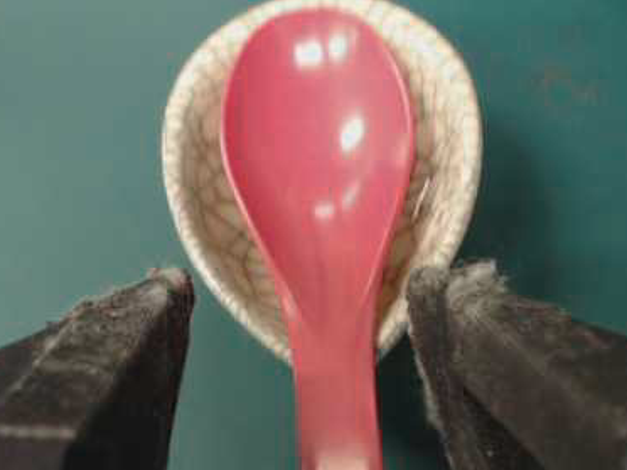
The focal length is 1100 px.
What is the depth value of the spot at 64,37?
27.6 cm
Of the two, the spot at 248,275 and the spot at 105,48, which one is farther back?
The spot at 105,48
what is distance between the spot at 48,17 and the spot at 64,37
0.9 cm
Give me the range from the camera to the spot at 48,17.
28.1 cm
Estimate the camera's range to the spot at 418,98.
22.6 cm
